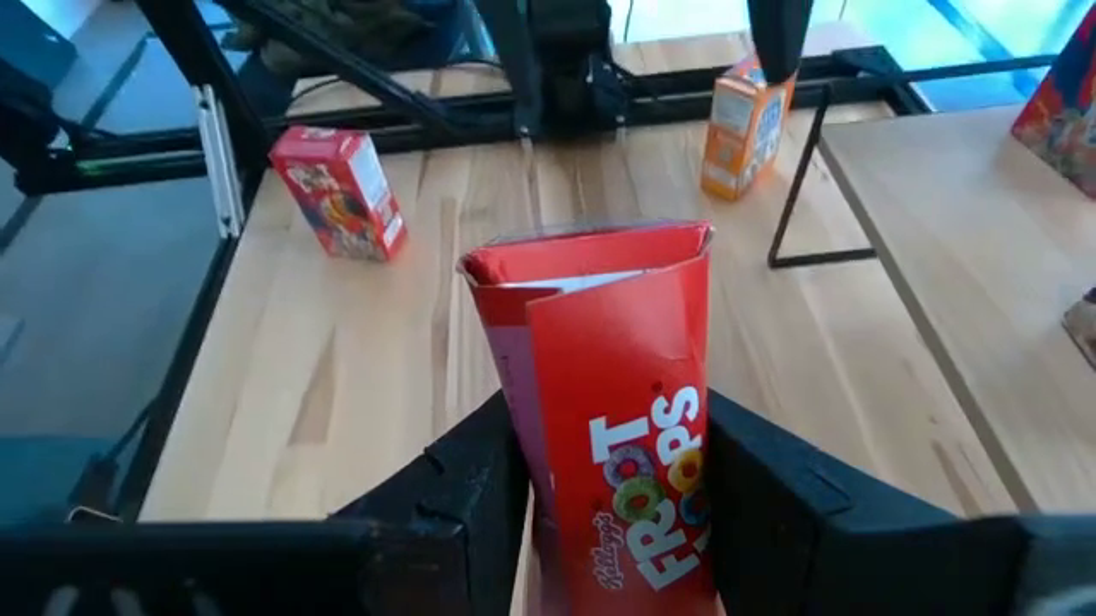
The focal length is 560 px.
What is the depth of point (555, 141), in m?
0.640
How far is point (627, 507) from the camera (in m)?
0.080
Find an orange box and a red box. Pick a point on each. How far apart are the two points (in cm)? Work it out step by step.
Orange box: pixel (750, 103), depth ≈ 47.1 cm
Red box: pixel (326, 159), depth ≈ 45.4 cm
Offset in the image plane ≈ 35.9 cm
Depth offset = 47.1 − 45.4 = 1.7 cm
Total distance = √(offset in the image plane² + depth offset²) = √(35.9² + 1.7²) = 35.9 cm
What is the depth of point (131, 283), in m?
1.748
